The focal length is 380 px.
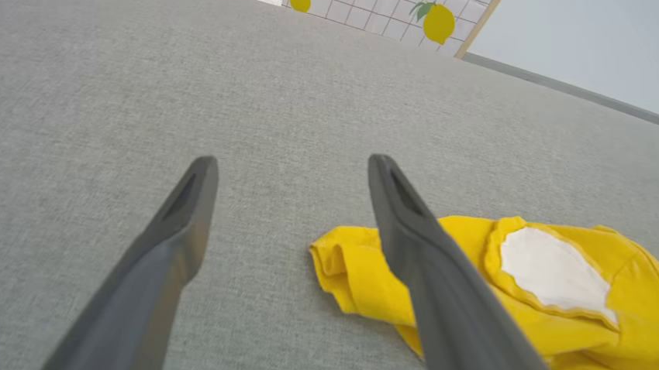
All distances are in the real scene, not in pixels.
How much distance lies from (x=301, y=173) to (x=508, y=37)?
44.57 inches

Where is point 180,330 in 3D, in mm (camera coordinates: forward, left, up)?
(158, 62, -61)

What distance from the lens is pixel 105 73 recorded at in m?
0.221

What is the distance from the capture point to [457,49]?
37.16 inches

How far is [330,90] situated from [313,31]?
0.324 feet

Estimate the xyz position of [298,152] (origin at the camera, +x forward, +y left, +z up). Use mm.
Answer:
(236, 19, 21)

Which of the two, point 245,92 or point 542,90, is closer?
point 245,92

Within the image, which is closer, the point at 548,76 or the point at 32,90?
the point at 32,90

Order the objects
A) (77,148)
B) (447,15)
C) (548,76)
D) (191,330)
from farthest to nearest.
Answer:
(548,76), (447,15), (77,148), (191,330)

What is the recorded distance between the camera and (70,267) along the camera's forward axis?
154mm

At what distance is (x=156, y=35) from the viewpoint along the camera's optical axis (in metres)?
0.260

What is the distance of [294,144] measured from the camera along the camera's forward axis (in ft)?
0.782

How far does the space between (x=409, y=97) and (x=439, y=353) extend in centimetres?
27.7

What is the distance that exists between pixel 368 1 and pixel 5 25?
2.499 feet

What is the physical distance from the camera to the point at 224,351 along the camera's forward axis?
16.1 centimetres

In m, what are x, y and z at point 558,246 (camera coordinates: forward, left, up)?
(0.235, -0.129, -0.034)

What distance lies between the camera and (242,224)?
19.4cm

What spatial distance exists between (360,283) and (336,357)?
35 millimetres

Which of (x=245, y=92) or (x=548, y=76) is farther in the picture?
(x=548, y=76)

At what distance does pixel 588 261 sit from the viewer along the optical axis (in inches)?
9.31

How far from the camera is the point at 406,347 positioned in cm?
19.2

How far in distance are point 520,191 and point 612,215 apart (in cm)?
8.5

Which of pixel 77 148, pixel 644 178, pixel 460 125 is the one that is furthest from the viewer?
pixel 644 178
